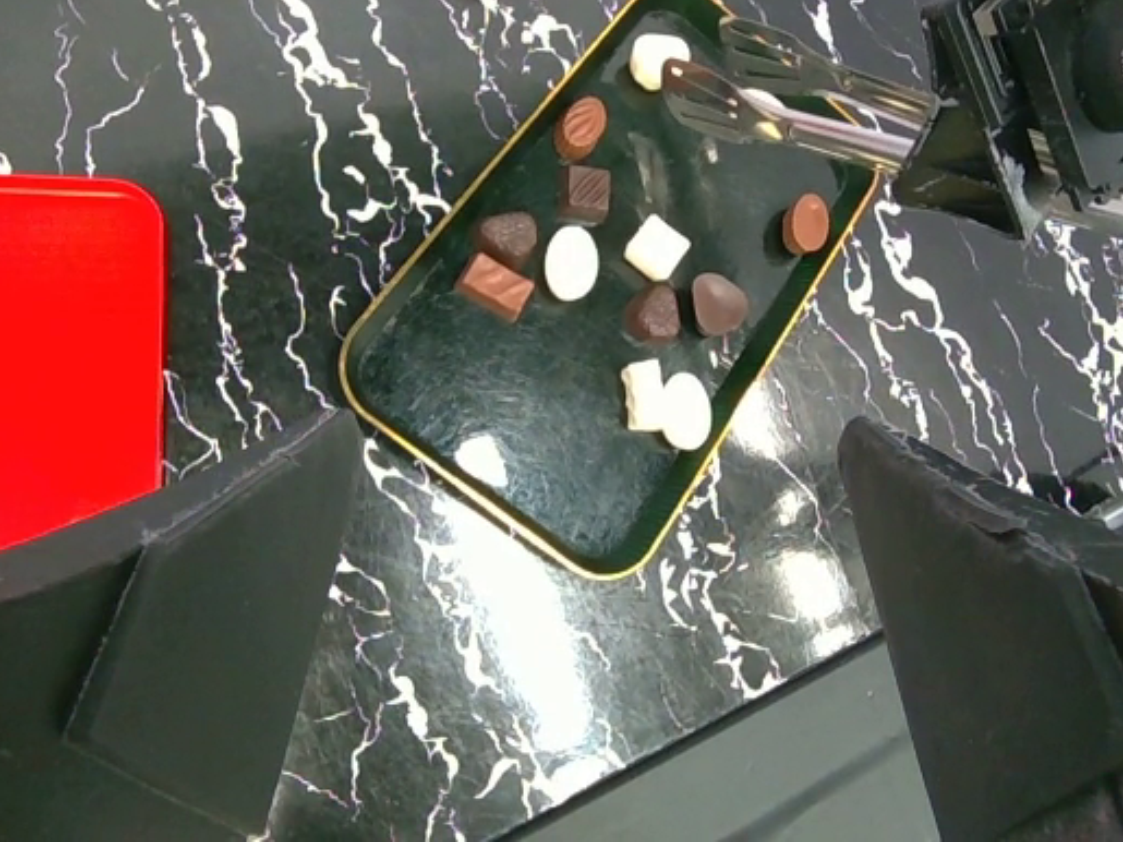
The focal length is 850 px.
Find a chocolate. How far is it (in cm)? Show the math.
Location: (659, 249)
Endpoints: (639, 272), (673, 227)
Span in pixels = sqrt((673 - 639)^2 + (272 - 227)^2) = 56 px
Physical span: about 3.1 cm
Distance = focal length * physical span / span in pixels = 850 * 3.1 / 56 = 47.1 cm
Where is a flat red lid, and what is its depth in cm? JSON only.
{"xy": [20, 363], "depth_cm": 36.7}
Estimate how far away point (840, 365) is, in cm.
50.7
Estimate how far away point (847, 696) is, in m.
0.461
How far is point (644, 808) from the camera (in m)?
0.414
